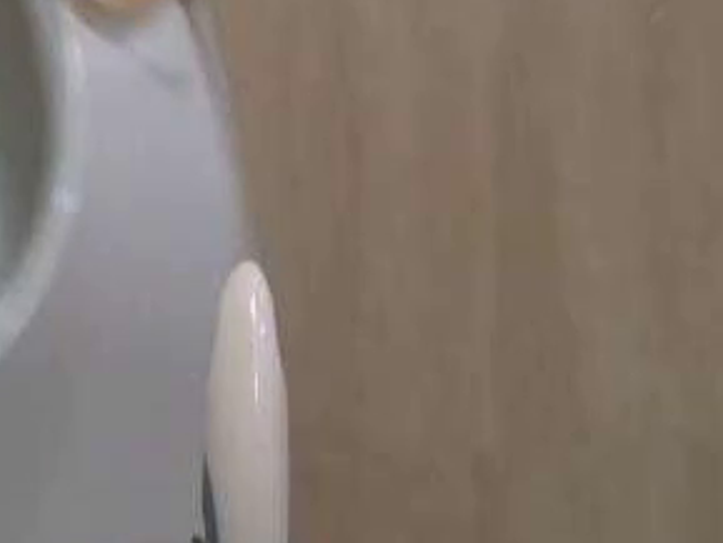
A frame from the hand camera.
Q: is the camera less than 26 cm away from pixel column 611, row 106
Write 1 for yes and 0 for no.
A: 0
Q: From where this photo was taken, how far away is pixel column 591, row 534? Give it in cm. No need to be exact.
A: approximately 50 cm
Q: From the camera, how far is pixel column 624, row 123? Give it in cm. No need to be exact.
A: approximately 51 cm
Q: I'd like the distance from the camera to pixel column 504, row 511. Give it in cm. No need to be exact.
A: approximately 52 cm
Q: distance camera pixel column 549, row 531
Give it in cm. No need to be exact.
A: approximately 51 cm
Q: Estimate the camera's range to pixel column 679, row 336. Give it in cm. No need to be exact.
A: approximately 49 cm
